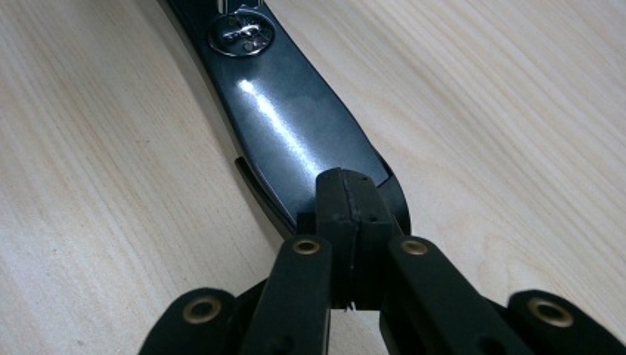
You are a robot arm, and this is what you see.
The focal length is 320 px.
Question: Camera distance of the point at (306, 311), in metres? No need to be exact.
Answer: 0.05 m or so.

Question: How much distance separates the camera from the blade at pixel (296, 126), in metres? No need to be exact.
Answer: Looks like 0.13 m.

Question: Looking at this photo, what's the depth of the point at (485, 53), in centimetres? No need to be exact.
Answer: Estimated at 18 cm.

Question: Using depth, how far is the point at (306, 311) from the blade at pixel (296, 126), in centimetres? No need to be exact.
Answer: Looks like 9 cm.

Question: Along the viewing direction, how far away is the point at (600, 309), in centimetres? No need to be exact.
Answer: 14 cm from the camera.

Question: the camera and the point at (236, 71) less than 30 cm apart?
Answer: Yes

